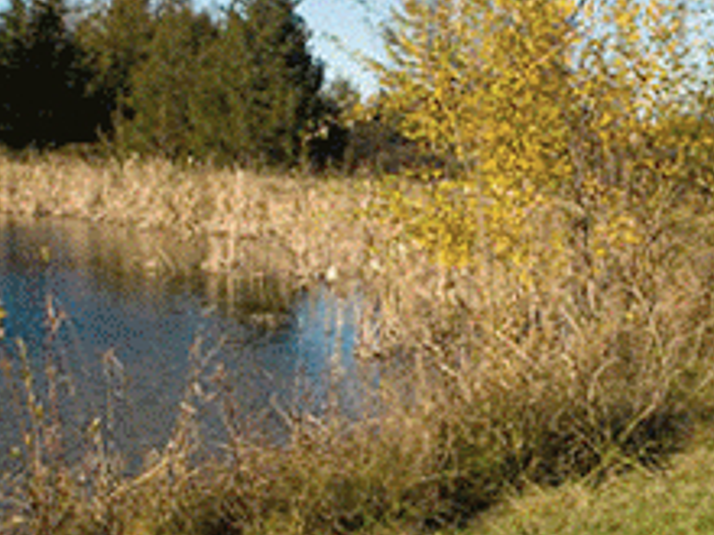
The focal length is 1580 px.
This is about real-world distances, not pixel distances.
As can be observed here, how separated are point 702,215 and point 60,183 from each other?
18274 mm

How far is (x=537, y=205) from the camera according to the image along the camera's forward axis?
8.44 m

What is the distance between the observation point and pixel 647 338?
25.4ft

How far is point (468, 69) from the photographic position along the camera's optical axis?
864cm

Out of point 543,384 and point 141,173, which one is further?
point 141,173

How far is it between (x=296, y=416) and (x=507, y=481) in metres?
0.91

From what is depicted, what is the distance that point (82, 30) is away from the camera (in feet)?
126

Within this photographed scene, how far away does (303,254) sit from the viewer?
16114mm

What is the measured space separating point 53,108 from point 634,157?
2785 centimetres

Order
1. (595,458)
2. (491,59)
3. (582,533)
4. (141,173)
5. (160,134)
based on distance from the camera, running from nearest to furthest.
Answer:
(582,533)
(595,458)
(491,59)
(141,173)
(160,134)

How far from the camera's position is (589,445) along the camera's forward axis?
6770 millimetres

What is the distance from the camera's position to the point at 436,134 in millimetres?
8774

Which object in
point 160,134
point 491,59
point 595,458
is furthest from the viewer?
point 160,134

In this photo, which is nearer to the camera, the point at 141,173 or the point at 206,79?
the point at 141,173

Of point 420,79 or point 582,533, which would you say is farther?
point 420,79

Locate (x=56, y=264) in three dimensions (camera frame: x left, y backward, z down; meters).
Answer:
(3.42, -18.25, -0.04)

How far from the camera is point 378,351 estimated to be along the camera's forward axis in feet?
27.8

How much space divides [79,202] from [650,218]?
57.3 feet

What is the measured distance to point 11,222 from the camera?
81.9 ft

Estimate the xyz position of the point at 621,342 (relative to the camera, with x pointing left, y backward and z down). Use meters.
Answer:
(-1.33, -7.85, 0.37)

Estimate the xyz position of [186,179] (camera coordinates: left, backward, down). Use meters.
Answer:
(2.54, -23.78, -1.32)

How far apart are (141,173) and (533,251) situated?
54.6 ft

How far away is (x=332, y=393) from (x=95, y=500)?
132 cm
